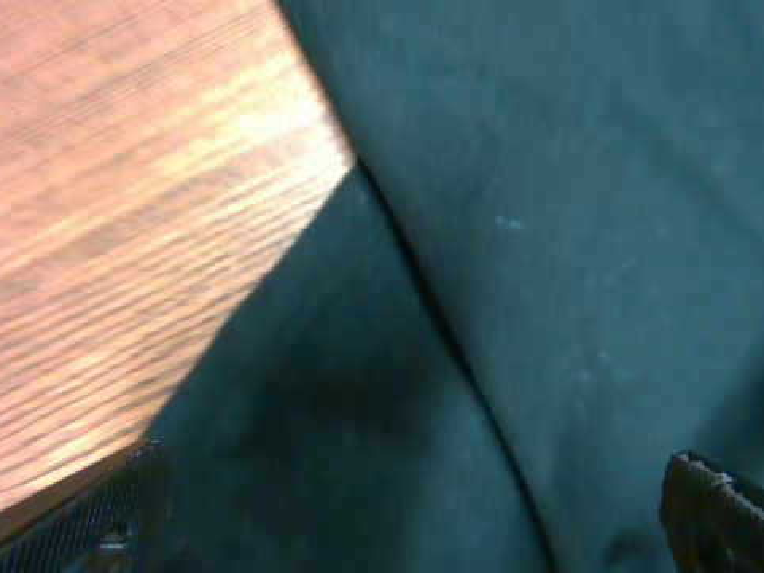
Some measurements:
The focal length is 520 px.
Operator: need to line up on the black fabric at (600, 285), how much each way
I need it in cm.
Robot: right: 5.7 and up: 0.2
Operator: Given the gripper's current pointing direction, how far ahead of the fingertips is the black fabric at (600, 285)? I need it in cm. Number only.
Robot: 7.3
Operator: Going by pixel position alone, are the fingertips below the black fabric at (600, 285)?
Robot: yes
